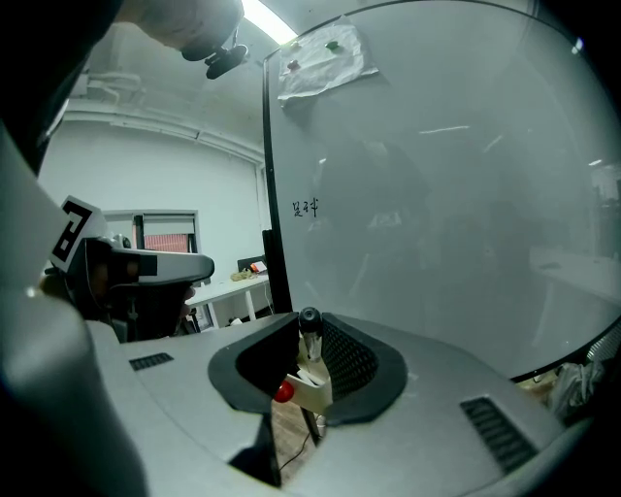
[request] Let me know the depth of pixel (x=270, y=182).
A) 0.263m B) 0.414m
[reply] A) 0.263m
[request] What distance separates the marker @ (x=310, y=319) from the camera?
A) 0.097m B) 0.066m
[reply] A) 0.097m
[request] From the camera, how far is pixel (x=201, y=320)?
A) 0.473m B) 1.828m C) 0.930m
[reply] B) 1.828m
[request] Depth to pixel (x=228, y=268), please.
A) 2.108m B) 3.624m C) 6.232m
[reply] A) 2.108m
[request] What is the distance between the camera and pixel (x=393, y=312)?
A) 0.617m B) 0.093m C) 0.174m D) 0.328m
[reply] C) 0.174m
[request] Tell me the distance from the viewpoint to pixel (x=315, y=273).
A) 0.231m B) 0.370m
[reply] A) 0.231m
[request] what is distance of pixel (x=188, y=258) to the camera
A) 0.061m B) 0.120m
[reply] B) 0.120m
